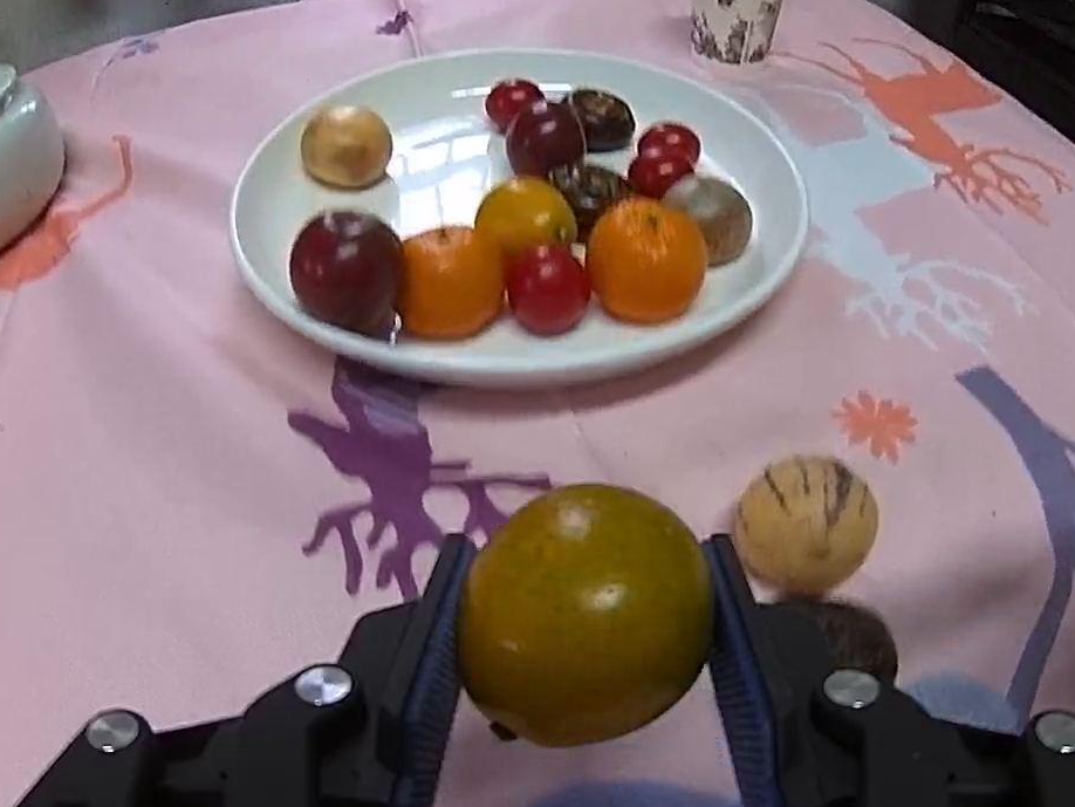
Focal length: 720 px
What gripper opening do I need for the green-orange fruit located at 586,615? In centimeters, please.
3.5 centimeters

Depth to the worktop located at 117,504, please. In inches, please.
8.3 inches

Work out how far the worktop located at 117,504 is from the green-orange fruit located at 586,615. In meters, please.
0.204 meters

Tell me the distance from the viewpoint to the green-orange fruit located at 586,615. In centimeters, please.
8.8 centimeters

